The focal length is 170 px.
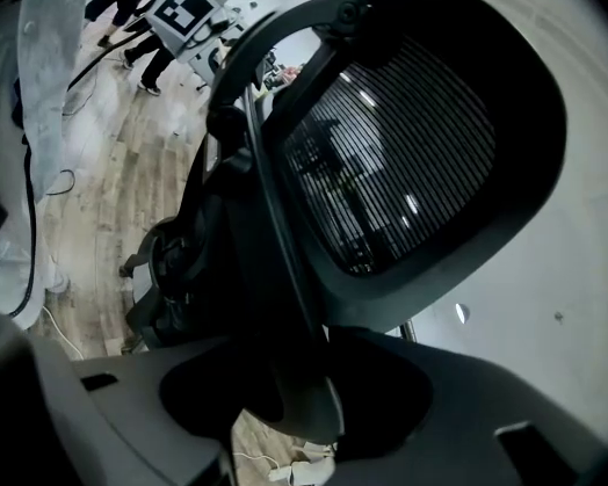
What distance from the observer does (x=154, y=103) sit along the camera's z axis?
1.071 metres

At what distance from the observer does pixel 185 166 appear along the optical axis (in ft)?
3.983

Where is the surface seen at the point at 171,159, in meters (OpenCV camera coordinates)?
(-1.062, -0.677, 1.110)

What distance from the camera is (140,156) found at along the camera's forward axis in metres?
0.882

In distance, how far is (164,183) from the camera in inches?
39.46

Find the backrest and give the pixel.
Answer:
[411, 145]

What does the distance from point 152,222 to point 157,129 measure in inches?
36.52

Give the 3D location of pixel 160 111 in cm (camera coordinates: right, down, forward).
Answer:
(-134.7, -125.6, 111.9)

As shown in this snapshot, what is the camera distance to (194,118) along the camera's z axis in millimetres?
1504

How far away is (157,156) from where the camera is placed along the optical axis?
100.2cm

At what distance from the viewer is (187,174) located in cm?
121.6

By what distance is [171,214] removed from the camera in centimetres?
99.5
